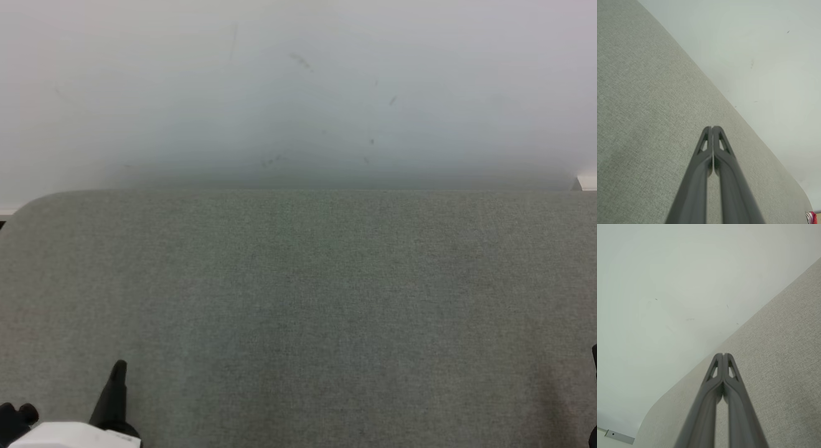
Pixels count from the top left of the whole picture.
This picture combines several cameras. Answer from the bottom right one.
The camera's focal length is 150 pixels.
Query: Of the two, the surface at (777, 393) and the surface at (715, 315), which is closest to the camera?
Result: surface at (777, 393)
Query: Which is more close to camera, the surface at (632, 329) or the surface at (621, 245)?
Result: surface at (621, 245)
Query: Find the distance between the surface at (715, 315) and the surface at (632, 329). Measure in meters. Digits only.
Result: 0.409
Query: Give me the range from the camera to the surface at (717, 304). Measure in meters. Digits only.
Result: 0.670
